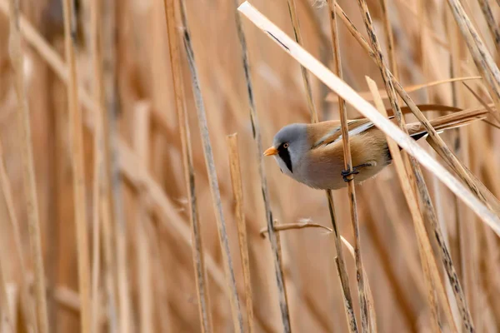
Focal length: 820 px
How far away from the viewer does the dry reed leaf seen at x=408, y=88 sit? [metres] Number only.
0.498
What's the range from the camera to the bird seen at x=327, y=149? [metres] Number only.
0.566
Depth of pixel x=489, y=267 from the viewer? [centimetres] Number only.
71.2
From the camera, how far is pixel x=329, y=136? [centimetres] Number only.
58.2
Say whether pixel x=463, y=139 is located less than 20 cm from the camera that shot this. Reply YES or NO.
NO
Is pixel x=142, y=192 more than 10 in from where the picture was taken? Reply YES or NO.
YES
